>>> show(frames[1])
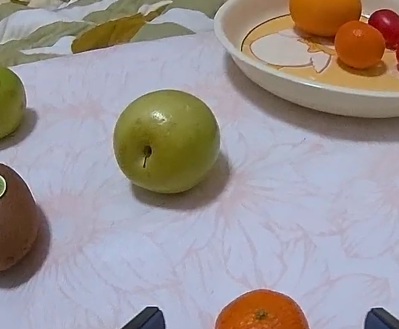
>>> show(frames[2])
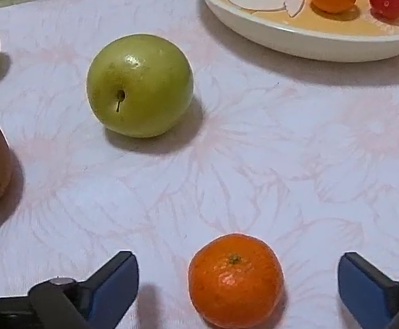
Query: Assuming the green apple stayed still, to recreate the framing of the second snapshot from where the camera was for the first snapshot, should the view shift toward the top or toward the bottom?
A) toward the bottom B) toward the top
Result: A
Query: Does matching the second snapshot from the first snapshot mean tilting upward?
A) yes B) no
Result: B
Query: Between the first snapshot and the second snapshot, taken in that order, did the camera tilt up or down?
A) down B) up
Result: A
